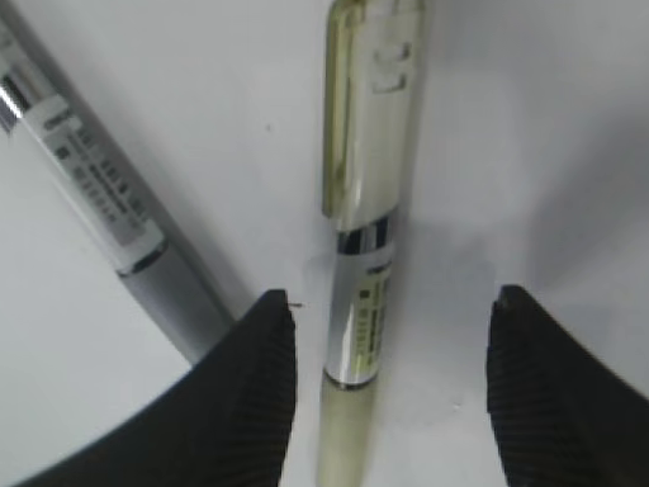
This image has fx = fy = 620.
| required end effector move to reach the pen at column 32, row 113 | left: 6.2 cm, up: 3.7 cm, forward: 0.7 cm |
